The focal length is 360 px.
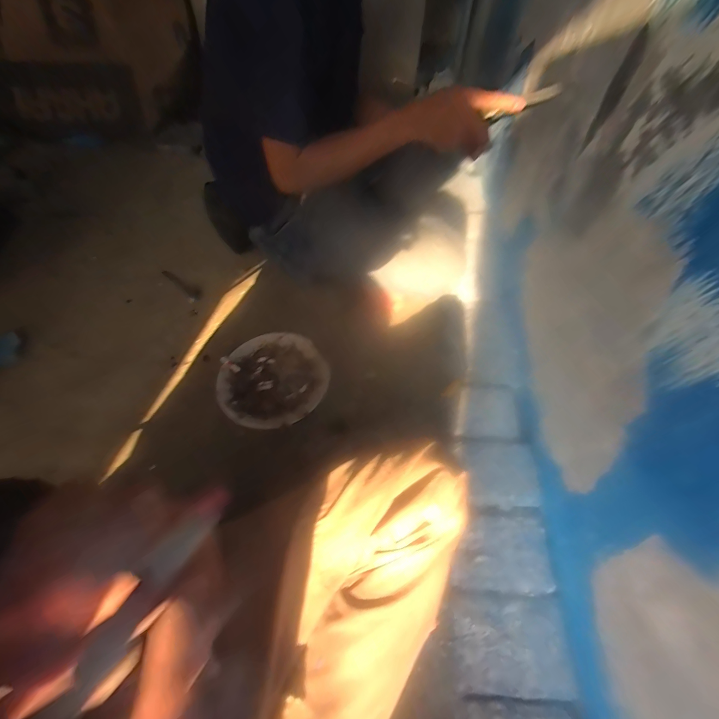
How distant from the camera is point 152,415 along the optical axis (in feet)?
2.061

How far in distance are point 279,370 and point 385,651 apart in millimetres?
442

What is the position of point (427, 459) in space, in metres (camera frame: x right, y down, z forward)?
(0.074, 0.109, 0.391)

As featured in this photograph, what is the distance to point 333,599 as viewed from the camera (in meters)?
0.375

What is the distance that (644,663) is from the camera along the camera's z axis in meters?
0.347

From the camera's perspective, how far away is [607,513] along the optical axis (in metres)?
0.413

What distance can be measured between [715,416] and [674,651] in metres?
0.211

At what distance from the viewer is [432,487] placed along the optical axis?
1.209 ft

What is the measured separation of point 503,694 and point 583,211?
0.640 metres

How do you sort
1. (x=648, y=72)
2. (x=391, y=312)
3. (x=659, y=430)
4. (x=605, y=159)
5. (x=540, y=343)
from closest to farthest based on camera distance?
(x=659, y=430), (x=648, y=72), (x=605, y=159), (x=540, y=343), (x=391, y=312)

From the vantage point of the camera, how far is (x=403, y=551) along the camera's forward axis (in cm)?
37.3

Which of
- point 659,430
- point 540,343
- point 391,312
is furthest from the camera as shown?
point 391,312

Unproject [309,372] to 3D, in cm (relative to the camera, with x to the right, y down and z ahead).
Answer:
(-9.1, 2.3, 65.6)

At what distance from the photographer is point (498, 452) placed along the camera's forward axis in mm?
588

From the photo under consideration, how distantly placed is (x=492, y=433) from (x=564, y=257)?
302 mm

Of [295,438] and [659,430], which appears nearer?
[659,430]

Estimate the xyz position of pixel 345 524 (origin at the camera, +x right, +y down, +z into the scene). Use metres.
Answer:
(-0.015, 0.173, 0.379)

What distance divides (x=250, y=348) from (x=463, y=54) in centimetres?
154.4

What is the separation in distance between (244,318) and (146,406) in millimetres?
244

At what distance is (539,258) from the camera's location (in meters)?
0.641

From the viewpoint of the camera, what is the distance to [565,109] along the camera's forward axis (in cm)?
60.8

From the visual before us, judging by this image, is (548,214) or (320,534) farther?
(548,214)

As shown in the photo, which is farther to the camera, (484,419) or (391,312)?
(391,312)
